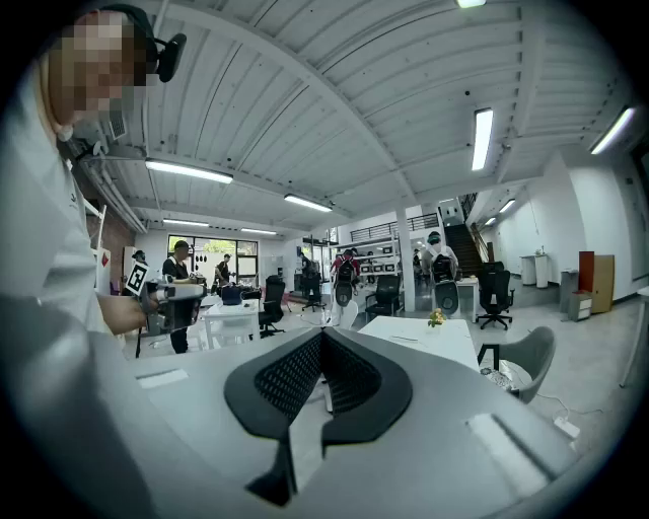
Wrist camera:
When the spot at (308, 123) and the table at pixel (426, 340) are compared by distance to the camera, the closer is the table at pixel (426, 340).
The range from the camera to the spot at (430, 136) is 156 cm.
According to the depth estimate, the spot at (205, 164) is 179 cm from the camera.
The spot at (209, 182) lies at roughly 234 cm from the camera.
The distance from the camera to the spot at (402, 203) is 361 cm.
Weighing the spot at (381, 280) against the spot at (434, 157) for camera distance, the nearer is the spot at (434, 157).
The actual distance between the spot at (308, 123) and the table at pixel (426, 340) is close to 234 cm.
